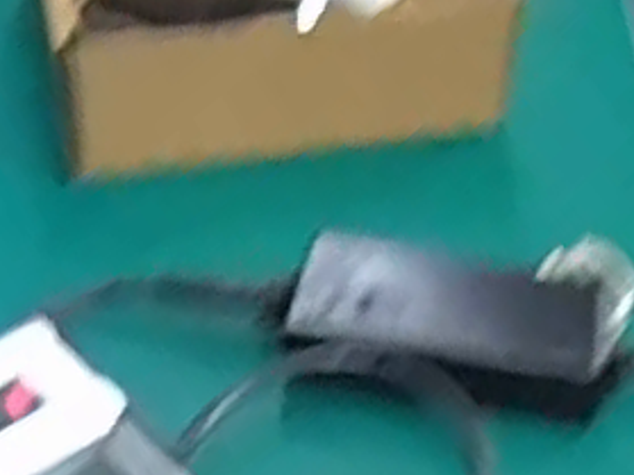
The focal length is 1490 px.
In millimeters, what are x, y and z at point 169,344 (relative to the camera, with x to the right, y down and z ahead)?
(-56, 40, 568)

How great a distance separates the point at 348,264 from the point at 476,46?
0.14 meters

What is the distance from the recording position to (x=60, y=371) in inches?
14.09

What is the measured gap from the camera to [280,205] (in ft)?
2.10

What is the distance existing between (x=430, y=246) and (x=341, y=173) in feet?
0.16

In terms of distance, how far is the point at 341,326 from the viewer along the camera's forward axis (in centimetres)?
54.9

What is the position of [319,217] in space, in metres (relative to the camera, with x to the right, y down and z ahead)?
(0.001, -0.009, 0.639)

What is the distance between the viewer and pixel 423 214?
64.6 centimetres

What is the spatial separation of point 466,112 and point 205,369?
18.3cm

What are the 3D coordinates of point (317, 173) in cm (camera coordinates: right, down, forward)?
(0.0, -2.8, 64.9)

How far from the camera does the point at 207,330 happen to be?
1.861 feet

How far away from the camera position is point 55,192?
64.9cm

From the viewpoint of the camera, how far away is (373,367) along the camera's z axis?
54.7 centimetres

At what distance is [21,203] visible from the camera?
2.110ft

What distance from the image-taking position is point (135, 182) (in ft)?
2.13

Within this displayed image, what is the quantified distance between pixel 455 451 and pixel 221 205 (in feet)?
0.54

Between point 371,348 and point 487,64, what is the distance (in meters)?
0.17
